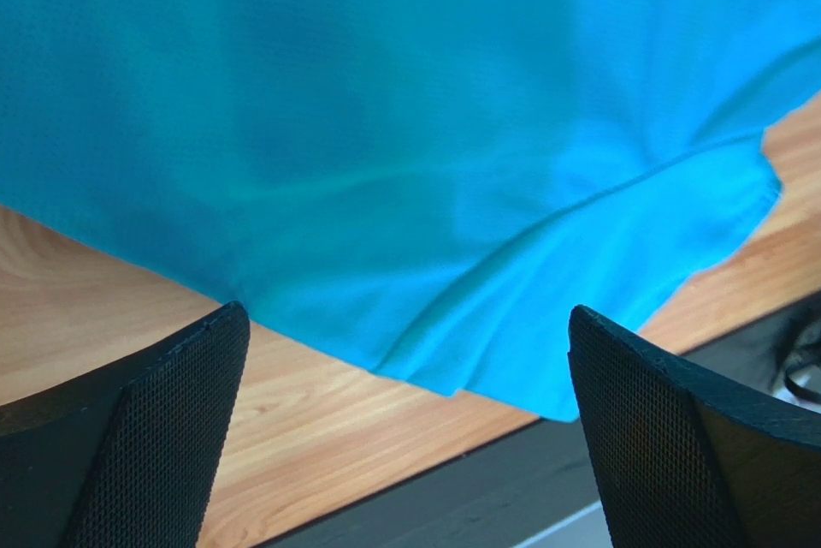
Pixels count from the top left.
Compute the distance along the gripper's forward axis from the finger tips to the teal-blue t-shirt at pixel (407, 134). (Unit: centimeters) No need to be exact. Say it as you would aloud.
Four centimetres.

